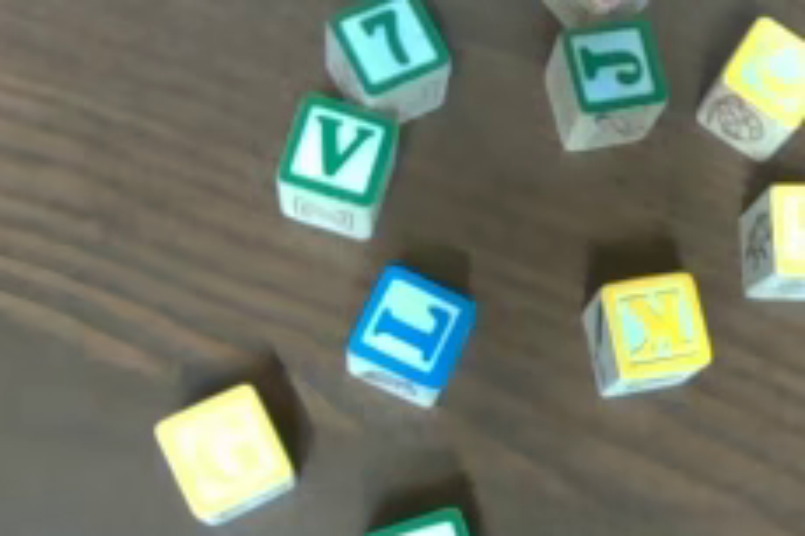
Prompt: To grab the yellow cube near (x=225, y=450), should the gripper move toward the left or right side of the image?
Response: left

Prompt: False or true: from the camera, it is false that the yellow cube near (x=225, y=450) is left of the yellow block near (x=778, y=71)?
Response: false

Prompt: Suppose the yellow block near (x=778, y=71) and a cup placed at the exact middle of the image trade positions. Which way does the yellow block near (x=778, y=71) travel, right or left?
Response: left

